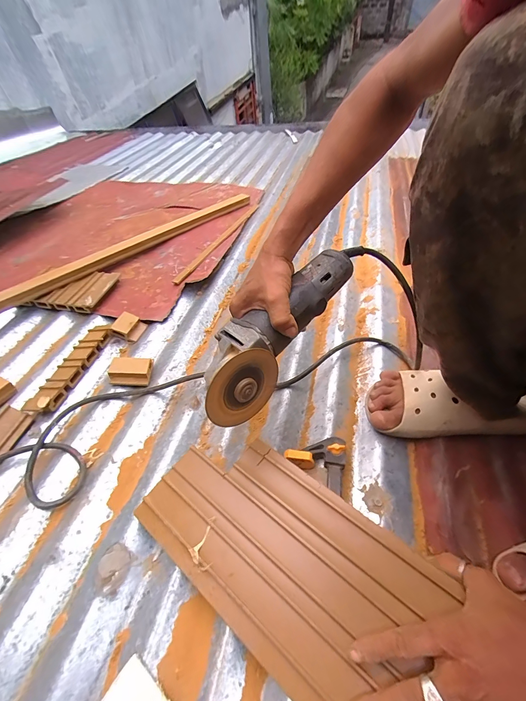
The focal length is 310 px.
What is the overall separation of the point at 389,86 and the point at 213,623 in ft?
1.97

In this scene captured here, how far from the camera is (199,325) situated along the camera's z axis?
2.169 feet

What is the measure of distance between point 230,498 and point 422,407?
0.30 meters

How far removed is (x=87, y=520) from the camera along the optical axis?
40.6 centimetres

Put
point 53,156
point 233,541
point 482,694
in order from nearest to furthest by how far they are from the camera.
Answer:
point 482,694 < point 233,541 < point 53,156

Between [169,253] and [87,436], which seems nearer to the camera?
[87,436]

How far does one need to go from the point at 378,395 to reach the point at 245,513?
266mm

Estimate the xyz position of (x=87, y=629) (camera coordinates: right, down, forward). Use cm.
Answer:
(-18.8, 29.8, 33.1)

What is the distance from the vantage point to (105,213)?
41.78 inches

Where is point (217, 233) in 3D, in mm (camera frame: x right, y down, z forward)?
(-134, -348, 915)

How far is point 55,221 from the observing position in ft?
3.53

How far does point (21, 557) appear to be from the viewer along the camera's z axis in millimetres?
387

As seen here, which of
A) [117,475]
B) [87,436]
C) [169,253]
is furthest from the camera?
[169,253]

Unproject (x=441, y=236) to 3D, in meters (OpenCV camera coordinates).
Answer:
(0.145, -0.092, 0.251)

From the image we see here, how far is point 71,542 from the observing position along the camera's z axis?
0.39 meters

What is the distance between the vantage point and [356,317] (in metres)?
0.67

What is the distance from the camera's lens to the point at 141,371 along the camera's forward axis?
0.55m

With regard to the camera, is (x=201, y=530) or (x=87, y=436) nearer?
(x=201, y=530)

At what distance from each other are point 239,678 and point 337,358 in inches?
17.54

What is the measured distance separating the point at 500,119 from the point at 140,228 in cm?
98.4

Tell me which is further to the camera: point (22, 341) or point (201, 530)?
point (22, 341)

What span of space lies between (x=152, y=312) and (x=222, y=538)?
0.49m

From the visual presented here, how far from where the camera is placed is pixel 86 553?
1.274 ft
